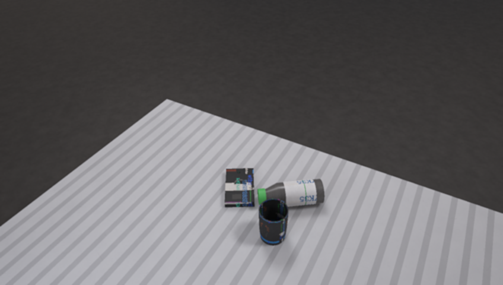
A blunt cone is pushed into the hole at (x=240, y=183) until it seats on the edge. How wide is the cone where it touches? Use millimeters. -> 25 mm
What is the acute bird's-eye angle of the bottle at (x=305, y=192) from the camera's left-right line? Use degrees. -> 6 deg
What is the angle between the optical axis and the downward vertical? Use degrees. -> 49 deg
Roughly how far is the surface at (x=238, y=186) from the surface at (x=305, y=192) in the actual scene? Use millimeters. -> 136 mm
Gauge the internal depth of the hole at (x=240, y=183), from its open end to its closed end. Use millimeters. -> 4 mm
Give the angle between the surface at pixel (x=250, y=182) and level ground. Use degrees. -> 0 deg
